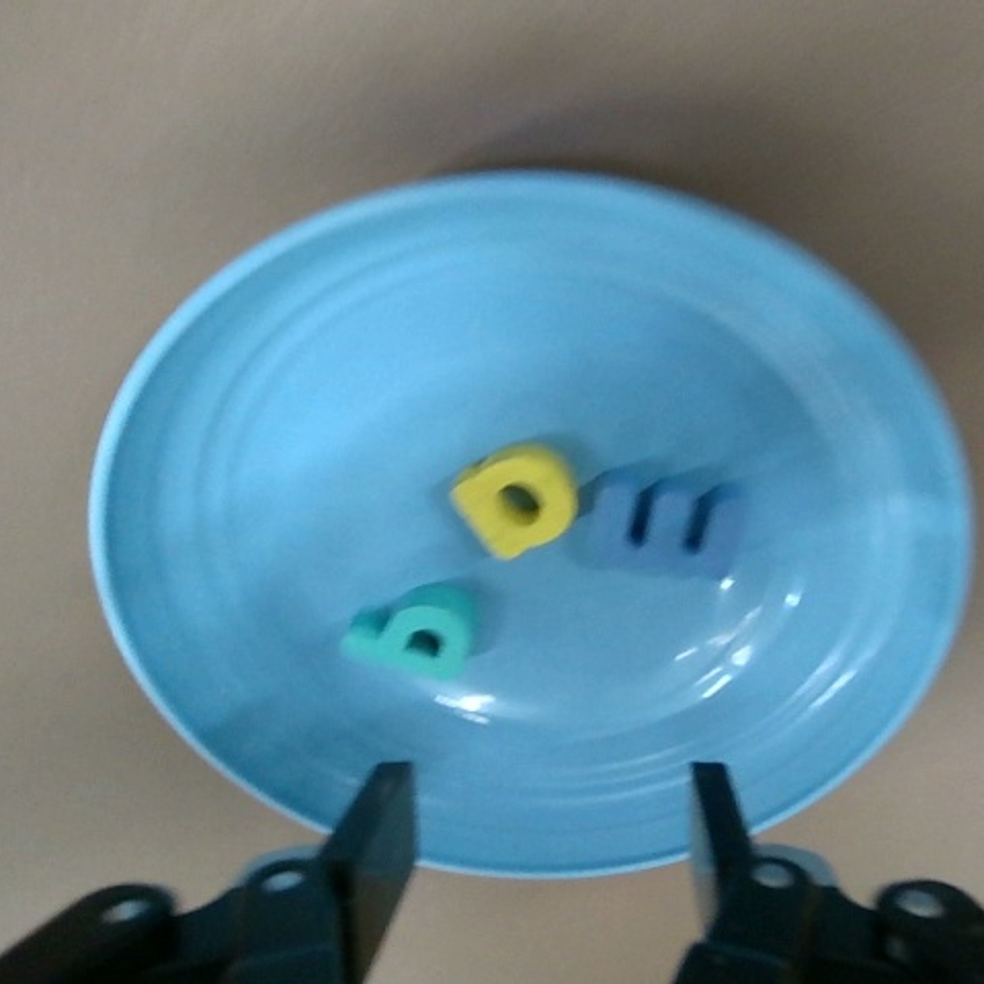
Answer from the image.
Relative to the end effector, the blue plate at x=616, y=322 falls on the right.
The estimated depth of the blue plate from the camera is 16.7 cm.
